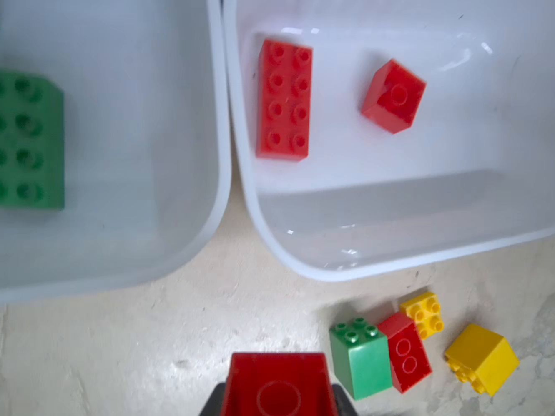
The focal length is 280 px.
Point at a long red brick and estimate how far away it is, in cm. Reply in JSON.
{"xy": [283, 100], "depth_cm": 17.6}
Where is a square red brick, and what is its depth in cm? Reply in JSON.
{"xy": [278, 390], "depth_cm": 8.8}
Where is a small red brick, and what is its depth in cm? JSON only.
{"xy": [393, 96], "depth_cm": 19.3}
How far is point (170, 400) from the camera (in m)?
0.20
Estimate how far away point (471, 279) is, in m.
0.26
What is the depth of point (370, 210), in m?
0.22
